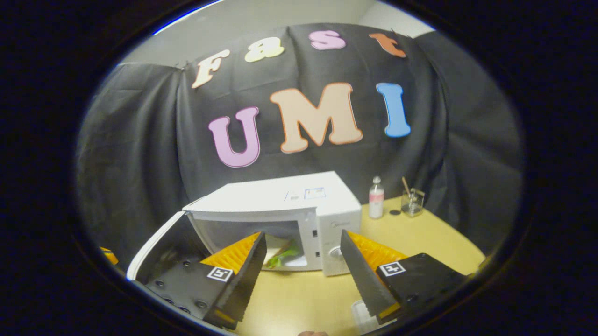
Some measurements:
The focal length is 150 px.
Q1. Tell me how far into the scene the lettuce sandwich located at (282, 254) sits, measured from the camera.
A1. That's 37.0 cm.

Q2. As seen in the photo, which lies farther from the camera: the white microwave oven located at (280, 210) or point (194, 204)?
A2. Point (194, 204) is more distant.

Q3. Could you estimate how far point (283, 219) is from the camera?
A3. Depth: 27.9 cm.

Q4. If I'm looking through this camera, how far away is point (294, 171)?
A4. The depth is 66.1 cm.

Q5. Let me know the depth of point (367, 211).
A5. About 62.5 cm.

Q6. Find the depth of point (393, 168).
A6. Approximately 62.3 cm.

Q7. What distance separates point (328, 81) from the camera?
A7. Depth: 54.5 cm.

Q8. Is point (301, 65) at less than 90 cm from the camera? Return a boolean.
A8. True

